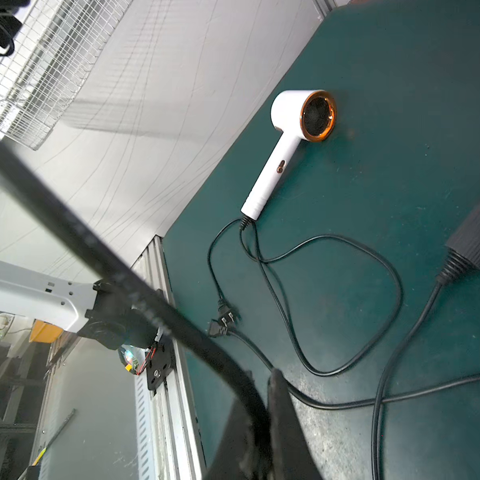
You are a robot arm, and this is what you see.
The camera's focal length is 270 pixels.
The white hair dryer is at a depth of 44.8 cm.
With the gripper as reference, the white hair dryer sits to the right.
